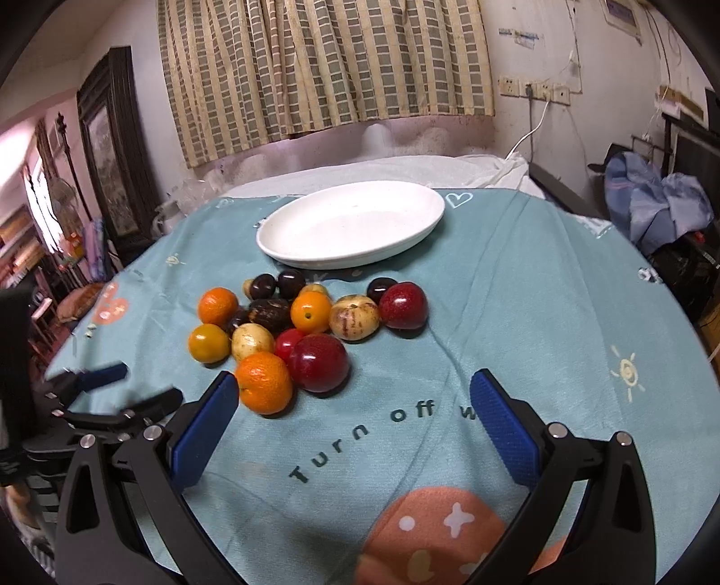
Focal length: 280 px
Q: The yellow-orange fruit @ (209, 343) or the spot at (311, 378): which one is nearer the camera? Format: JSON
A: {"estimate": "spot at (311, 378)"}
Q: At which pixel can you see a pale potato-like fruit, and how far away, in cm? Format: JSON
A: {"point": [252, 341], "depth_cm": 20.5}
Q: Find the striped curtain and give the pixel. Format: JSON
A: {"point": [324, 68]}
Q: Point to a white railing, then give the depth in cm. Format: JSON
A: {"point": null, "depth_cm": null}
